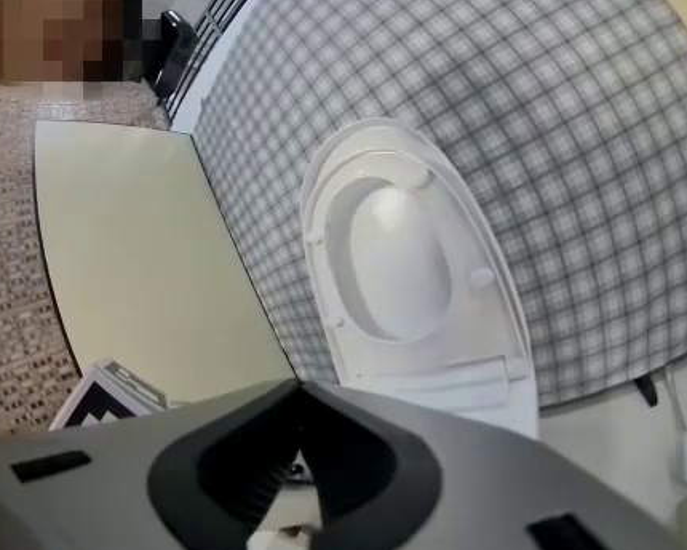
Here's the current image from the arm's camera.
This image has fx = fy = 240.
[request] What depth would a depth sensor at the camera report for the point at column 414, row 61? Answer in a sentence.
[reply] Its depth is about 19.7 in.
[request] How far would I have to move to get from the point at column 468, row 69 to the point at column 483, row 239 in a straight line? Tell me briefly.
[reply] 18.0 in
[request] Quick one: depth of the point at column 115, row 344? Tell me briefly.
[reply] Close to 23.3 in.
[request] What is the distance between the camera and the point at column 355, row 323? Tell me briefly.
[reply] 19.3 in or so.
